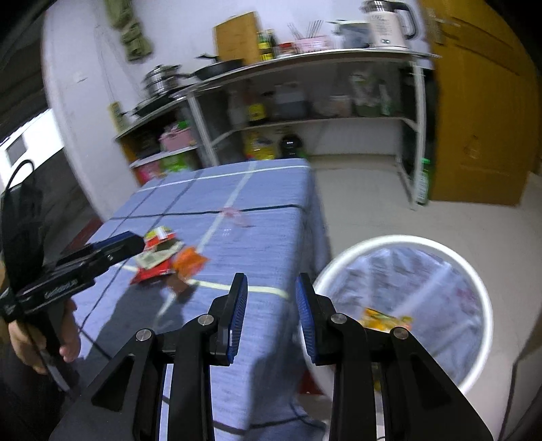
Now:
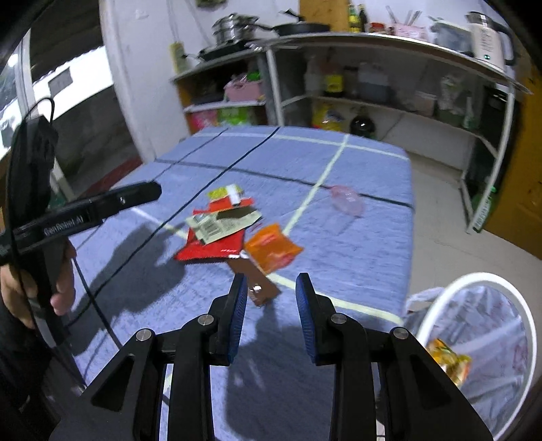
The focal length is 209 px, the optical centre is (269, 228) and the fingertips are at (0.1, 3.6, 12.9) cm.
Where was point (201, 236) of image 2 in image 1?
[145, 265]
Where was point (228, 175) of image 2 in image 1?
[163, 220]
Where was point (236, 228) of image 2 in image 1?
[167, 255]
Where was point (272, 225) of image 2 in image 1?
[189, 248]
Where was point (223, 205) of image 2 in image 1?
[155, 241]
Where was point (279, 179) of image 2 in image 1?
[198, 214]
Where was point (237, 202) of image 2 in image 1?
[163, 238]
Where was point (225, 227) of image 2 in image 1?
[160, 256]
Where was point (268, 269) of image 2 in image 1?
[187, 277]
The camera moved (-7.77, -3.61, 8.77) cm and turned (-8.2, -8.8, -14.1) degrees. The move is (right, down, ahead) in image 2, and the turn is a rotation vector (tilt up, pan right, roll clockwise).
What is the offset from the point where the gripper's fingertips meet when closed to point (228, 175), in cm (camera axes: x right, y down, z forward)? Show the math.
In image 1: (163, 220)
Lens distortion: too large to triangulate
Depth by eye: about 34.2 cm
Right of the camera: about -7.0 cm
Down from the camera: about -8.9 cm
From the fingertips = (right, down, depth) - fingertips = (-7.0, -8.9, 34.2) - (0.1, 3.6, 12.9) = (-7.1, -12.5, 21.3) cm
Between the fingers? no
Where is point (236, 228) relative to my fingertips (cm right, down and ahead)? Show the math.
In image 1: (167, 255)
Lens distortion: too large to triangulate
Depth by eye: about 23.7 cm
Right of the camera: about -3.9 cm
Down from the camera: about 0.0 cm
From the fingertips = (right, down, depth) - fingertips = (-3.9, 0.0, 23.7) - (0.1, 3.6, 12.9) = (-4.0, -3.6, 10.8) cm
Between the fingers? no
